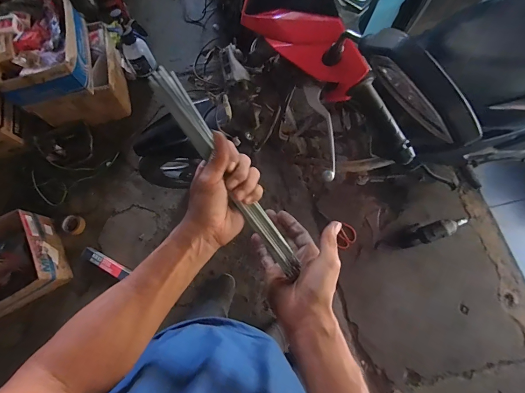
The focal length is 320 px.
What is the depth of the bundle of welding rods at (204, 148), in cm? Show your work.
Edges: (155, 69), (295, 279)
Actual size ≈ 31.6 cm
Size in the image = sqrt((295 - 155)^2 + (279 - 69)^2) = 252 px
Distance = focal length * actual size / size in the image = 320 * 31.6 / 252 = 40.1 cm
